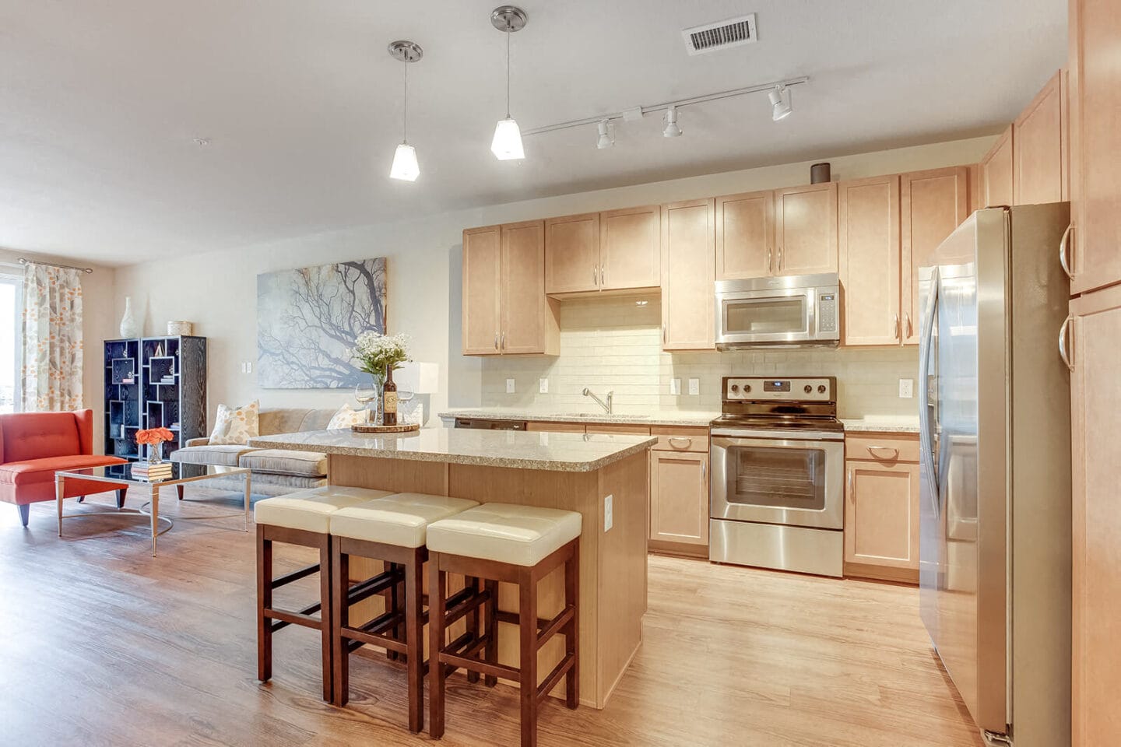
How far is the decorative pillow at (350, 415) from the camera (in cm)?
493.8
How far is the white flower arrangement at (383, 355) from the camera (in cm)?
266.6
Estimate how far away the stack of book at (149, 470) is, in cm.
391.0
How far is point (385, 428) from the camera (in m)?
2.588
